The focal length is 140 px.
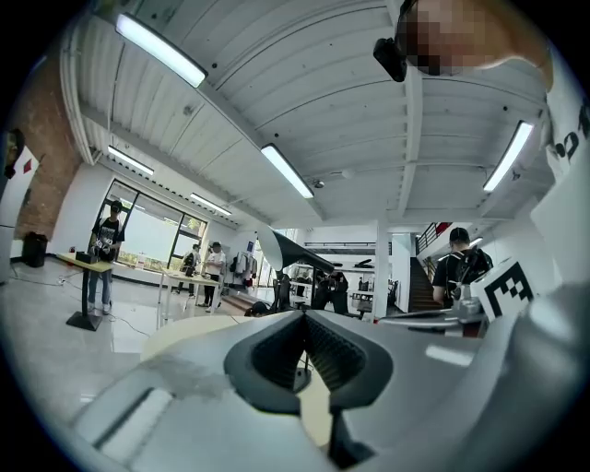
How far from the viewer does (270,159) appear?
136.6 centimetres

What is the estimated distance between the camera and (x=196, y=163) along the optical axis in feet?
6.049

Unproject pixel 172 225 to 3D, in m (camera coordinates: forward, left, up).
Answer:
(2.946, 3.281, 0.361)

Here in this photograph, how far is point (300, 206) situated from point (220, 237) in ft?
8.572

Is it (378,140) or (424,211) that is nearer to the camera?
(378,140)

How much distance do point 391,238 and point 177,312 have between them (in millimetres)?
6513

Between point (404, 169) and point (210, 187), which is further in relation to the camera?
point (210, 187)

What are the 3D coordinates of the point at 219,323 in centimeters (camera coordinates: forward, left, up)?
(64.6, 43.0, -46.8)

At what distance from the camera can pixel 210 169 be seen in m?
1.980

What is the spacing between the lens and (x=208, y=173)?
6.872ft

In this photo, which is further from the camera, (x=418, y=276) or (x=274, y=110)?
(x=418, y=276)

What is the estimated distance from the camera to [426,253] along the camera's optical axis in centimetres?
422.2

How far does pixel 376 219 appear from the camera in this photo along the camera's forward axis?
8.055ft

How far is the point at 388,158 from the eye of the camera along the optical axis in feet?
4.448

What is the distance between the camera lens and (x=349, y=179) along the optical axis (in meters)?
1.875

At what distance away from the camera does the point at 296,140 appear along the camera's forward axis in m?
1.394

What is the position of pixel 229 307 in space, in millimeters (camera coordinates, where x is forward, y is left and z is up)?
(2707, 1500, -1511)

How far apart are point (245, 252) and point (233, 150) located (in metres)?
3.405

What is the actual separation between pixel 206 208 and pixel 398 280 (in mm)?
6320

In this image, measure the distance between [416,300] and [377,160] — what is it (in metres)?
4.204

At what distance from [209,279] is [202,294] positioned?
1.281m

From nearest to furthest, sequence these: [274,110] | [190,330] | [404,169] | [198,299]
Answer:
[190,330] < [274,110] < [404,169] < [198,299]

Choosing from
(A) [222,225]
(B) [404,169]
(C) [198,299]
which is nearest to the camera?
(B) [404,169]
